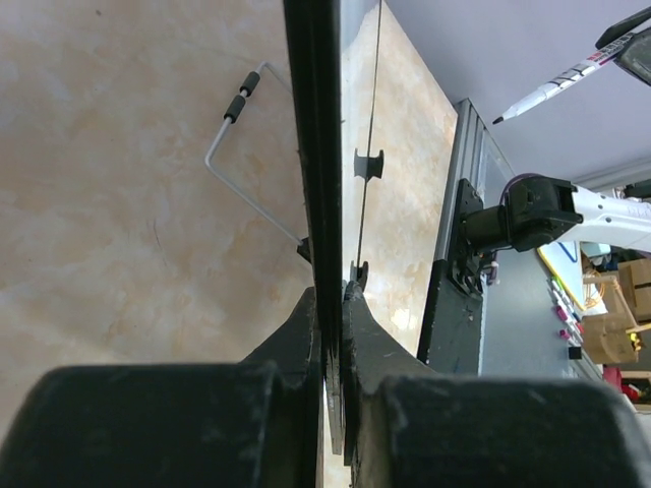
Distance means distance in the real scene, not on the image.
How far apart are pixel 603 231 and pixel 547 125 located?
35.1 centimetres

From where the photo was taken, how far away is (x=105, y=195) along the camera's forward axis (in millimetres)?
247

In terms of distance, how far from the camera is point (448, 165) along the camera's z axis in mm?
640

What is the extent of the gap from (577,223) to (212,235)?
446 millimetres

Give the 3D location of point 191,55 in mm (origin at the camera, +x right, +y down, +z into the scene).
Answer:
(-113, -153, 319)

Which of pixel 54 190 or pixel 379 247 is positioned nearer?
pixel 54 190

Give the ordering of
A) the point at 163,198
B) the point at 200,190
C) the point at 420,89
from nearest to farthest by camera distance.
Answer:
the point at 163,198
the point at 200,190
the point at 420,89

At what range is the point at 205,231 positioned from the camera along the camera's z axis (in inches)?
11.57

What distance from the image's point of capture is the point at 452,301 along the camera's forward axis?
0.54 m

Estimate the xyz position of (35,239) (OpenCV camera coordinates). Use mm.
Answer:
(-162, -3, 215)

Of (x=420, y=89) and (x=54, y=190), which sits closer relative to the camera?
(x=54, y=190)

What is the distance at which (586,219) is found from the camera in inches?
19.80

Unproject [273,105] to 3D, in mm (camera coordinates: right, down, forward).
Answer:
(-55, -132, 375)

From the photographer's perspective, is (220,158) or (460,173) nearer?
(220,158)

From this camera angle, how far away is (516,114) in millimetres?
270

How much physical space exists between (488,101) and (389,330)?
558 mm

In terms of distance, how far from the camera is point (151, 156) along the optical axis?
275mm

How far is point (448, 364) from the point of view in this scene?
0.49 metres

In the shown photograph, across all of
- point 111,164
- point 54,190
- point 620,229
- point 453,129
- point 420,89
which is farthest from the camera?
point 453,129

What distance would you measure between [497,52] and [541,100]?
1.672 feet

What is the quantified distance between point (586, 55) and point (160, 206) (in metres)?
0.72

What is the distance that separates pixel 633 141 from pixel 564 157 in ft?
0.38

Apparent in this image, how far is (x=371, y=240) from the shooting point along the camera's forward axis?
443 mm
